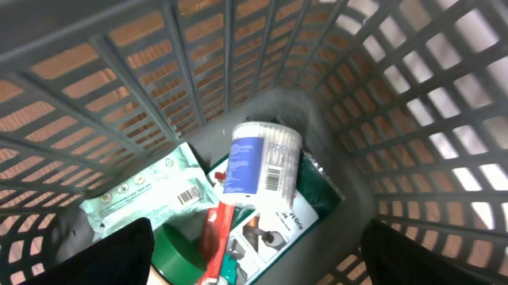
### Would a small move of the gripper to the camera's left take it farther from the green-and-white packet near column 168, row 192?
No.

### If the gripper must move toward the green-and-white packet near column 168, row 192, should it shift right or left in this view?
Left.

